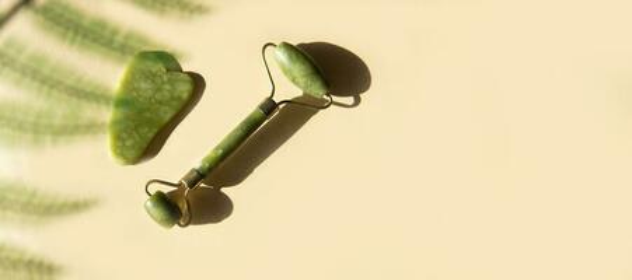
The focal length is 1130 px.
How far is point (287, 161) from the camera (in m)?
0.713
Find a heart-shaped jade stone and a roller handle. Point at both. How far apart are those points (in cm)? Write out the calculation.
Heart-shaped jade stone: at (146, 102), depth ≈ 71.0 cm
Roller handle: at (236, 137), depth ≈ 69.4 cm
Gap across the image ≈ 6.1 cm
Depth gap = 71.0 - 69.4 = 1.6 cm
Total distance = √(gap across the image² + depth gap²) = √(6.1² + 1.6²) = 6.3 cm
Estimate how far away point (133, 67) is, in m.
0.714
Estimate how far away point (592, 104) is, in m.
0.708
